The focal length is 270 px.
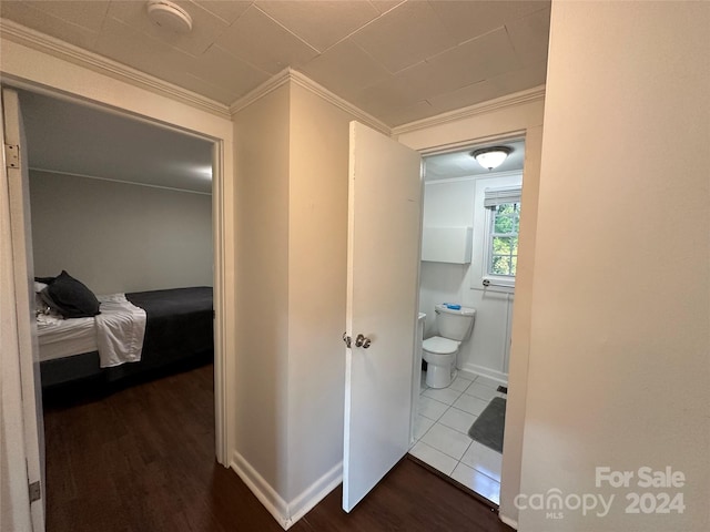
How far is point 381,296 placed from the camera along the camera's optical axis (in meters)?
1.49

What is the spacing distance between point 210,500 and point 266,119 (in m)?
2.08

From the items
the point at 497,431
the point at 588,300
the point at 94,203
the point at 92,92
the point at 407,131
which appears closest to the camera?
the point at 588,300

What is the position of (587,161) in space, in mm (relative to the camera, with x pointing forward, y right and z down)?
(561, 475, -214)

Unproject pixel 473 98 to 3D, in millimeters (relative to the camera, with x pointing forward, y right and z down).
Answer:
(1433, 617, -877)

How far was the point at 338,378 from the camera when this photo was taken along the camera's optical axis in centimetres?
165

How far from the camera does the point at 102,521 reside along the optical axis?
1.38 metres

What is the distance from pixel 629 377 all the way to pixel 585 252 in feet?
0.82

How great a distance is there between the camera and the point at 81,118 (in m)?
1.83

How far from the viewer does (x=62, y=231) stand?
3369mm

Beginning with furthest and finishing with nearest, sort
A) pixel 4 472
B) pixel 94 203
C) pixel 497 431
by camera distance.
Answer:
pixel 94 203, pixel 497 431, pixel 4 472

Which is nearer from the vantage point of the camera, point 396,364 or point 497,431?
point 396,364

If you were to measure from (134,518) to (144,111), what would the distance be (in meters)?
2.04

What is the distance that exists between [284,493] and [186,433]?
1.13 metres

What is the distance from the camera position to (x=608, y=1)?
531 mm

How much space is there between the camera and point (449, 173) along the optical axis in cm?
295

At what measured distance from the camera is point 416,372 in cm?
212

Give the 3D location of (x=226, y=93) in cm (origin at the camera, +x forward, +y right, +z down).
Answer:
(145, -68, -91)

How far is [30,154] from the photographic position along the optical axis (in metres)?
2.64

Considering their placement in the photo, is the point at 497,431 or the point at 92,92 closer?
the point at 92,92

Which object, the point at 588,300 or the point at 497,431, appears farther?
the point at 497,431

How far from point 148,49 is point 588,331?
1750 mm

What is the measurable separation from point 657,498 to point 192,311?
355 cm
